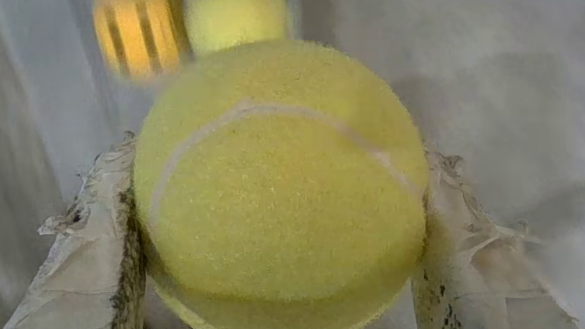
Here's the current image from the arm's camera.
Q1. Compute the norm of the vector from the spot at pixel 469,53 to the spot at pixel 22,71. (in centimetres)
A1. 34.8 centimeters

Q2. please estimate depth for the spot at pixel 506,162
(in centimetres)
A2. 41.6 centimeters

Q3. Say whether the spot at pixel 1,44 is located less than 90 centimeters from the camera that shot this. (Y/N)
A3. Y

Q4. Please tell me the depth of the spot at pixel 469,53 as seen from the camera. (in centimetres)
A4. 37.5 centimeters

